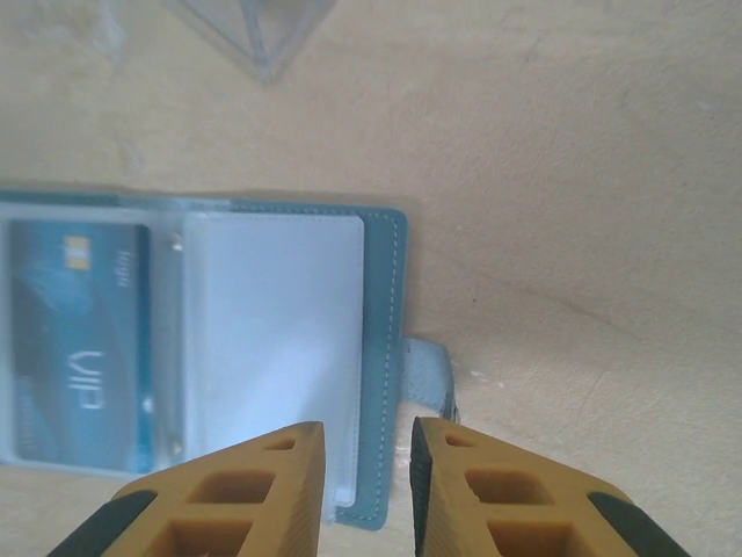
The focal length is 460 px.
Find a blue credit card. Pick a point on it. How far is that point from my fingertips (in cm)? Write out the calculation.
Where the fingertips would meet: at (371, 440), depth ≈ 9.4 cm
Blue credit card: at (78, 273), depth ≈ 15.3 cm
Forward = object depth - fingertip depth = 15.3 - 9.4 = 5.9 cm
Right of the fingertips ≈ -9.8 cm
Down from the fingertips ≈ -3.5 cm
Distance = sqrt(forward^2 + right^2 + down^2) = sqrt(5.9^2 + (-9.8)^2 + (-3.5)^2) = 12.0 cm
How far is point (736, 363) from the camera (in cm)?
13.7
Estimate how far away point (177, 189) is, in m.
0.16
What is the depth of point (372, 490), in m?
0.15
